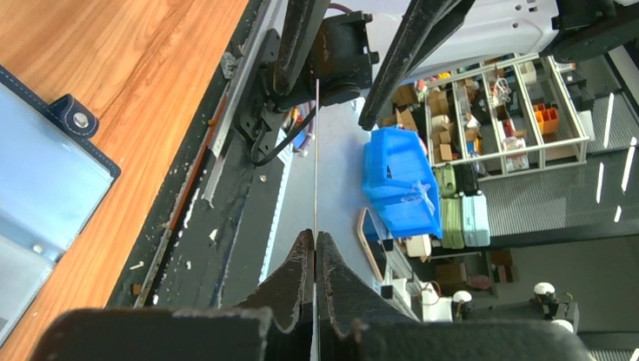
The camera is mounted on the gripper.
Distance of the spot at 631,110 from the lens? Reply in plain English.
In this image, the depth of the spot at 631,110 is roughly 396 cm.
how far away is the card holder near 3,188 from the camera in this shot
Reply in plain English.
In camera coordinates, the card holder near 3,188 has a depth of 20 cm.
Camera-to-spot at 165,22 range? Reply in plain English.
The camera sees the spot at 165,22 at a depth of 36 cm.
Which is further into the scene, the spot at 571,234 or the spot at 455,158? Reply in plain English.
Between the spot at 571,234 and the spot at 455,158, the object deeper in the scene is the spot at 455,158.
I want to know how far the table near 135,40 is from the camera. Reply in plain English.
In camera coordinates, the table near 135,40 has a depth of 32 cm.
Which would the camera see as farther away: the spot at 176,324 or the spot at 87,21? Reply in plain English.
In this photo, of the spot at 176,324 and the spot at 87,21, the more distant one is the spot at 87,21.
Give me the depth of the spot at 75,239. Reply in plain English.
The distance from the camera to the spot at 75,239 is 24 cm.
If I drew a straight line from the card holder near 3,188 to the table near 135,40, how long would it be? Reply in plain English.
Measured point to point, the card holder near 3,188 and the table near 135,40 are 17 cm apart.
